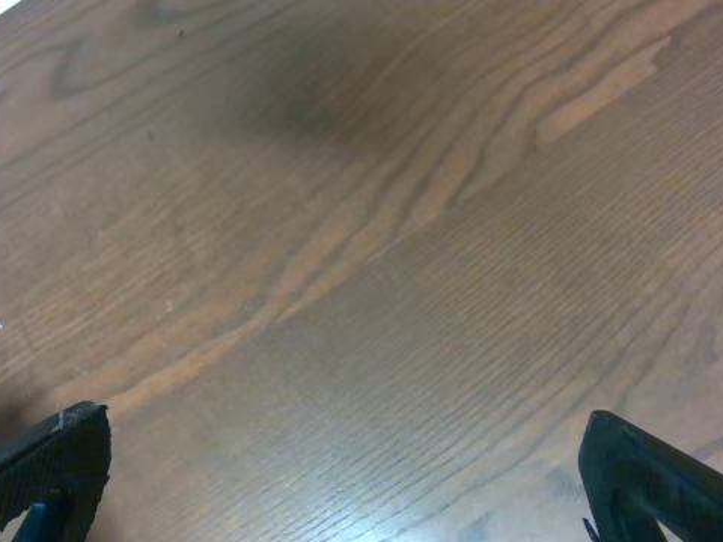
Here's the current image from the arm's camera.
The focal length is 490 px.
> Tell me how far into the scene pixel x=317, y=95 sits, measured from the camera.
Pixel x=317, y=95 appears at a camera distance of 14.5 in.
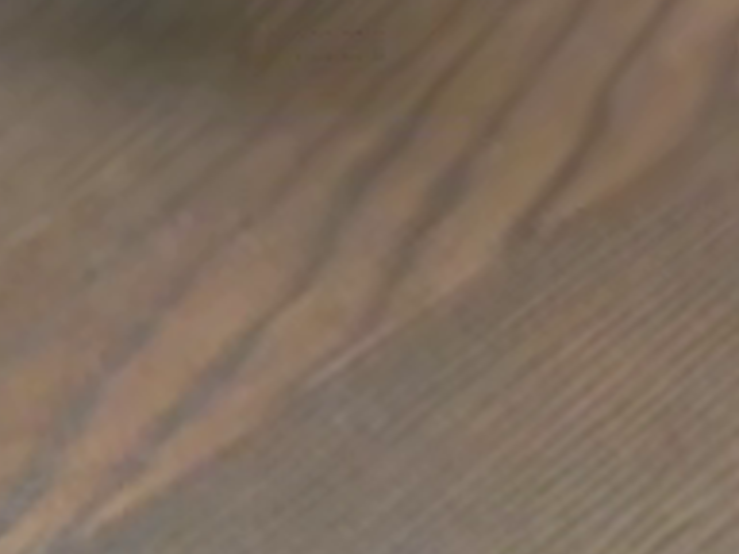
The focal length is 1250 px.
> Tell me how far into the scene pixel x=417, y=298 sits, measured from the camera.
Pixel x=417, y=298 appears at a camera distance of 13.9 in.
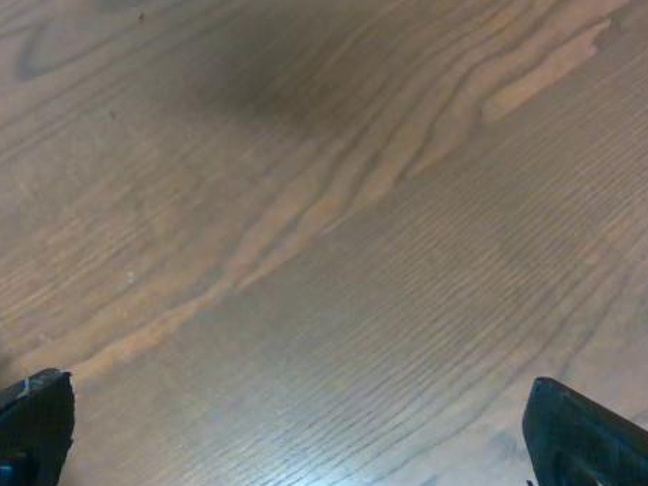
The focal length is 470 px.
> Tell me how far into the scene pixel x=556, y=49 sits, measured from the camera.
Pixel x=556, y=49 appears at a camera distance of 14.3 in.
